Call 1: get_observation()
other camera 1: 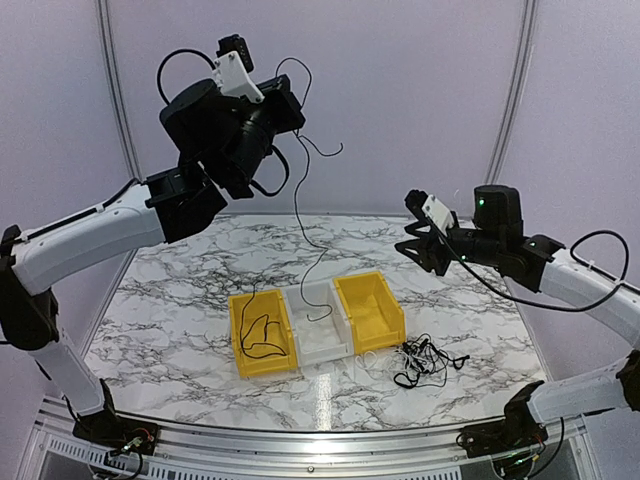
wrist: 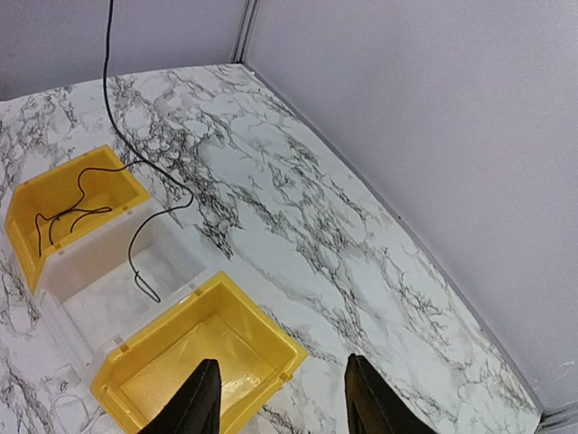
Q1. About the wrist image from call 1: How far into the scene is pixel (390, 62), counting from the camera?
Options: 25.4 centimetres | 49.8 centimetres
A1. 49.8 centimetres

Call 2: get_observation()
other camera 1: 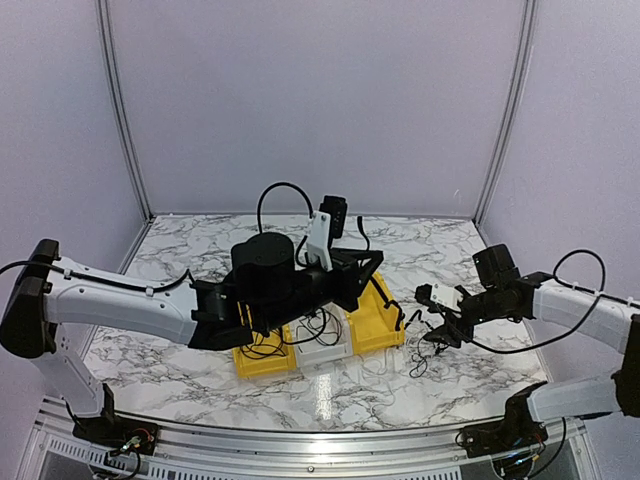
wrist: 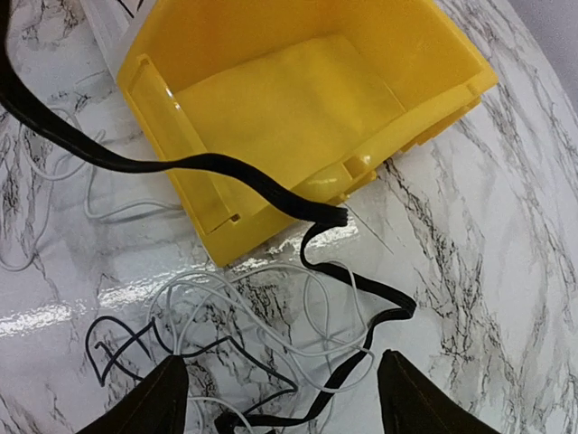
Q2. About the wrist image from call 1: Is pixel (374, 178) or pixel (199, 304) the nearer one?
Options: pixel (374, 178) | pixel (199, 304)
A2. pixel (199, 304)

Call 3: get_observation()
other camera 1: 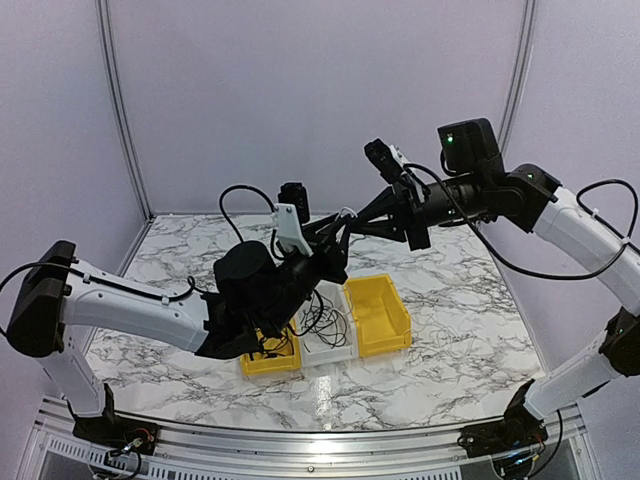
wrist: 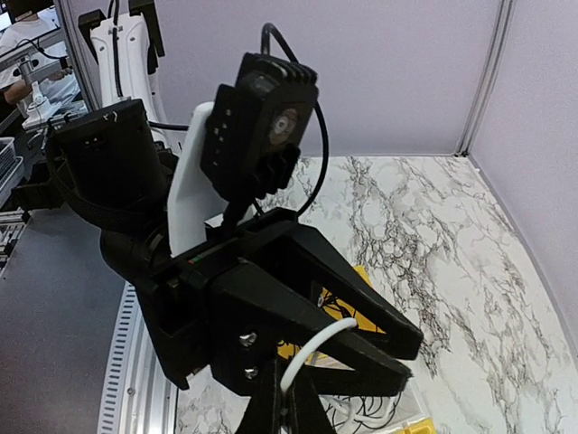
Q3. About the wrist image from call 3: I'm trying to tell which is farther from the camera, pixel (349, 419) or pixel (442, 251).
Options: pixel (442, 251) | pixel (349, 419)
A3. pixel (442, 251)

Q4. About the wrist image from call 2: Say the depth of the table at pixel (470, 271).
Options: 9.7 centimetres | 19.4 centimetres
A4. 19.4 centimetres

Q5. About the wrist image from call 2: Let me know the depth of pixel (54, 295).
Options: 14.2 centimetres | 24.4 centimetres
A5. 14.2 centimetres

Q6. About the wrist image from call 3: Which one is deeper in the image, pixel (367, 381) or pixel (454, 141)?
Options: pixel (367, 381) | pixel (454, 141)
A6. pixel (454, 141)

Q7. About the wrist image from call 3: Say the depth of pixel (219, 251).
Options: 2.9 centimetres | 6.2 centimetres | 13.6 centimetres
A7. 13.6 centimetres

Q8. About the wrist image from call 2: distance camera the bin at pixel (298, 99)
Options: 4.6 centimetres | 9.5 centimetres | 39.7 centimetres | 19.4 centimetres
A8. 19.4 centimetres

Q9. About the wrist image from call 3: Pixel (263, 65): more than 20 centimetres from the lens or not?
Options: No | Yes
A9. No

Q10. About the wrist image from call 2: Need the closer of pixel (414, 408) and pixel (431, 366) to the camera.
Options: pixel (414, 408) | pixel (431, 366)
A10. pixel (414, 408)

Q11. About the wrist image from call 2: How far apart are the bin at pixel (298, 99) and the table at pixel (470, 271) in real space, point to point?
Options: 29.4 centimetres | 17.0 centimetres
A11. 17.0 centimetres

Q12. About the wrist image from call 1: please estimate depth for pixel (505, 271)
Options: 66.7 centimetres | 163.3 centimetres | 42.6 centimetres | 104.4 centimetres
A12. 42.6 centimetres

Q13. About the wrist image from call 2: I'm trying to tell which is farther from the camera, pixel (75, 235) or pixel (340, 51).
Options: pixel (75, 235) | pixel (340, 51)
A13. pixel (340, 51)

